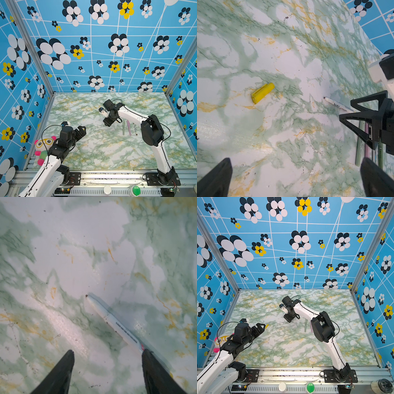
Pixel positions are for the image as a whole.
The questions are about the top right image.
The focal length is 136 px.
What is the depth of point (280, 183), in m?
0.211
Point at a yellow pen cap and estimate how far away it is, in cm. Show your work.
Position in the image: (262, 92)
Opposite edges: (252, 100), (272, 82)
Size in the image = √((272 - 252)² + (100 - 82)²) = 27 px
Physical size ≈ 4.1 cm
Depth = focal length · physical size / size in the image = 136 · 4.1 / 27 = 20.7 cm
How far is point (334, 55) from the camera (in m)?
0.375
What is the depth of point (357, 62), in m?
0.460
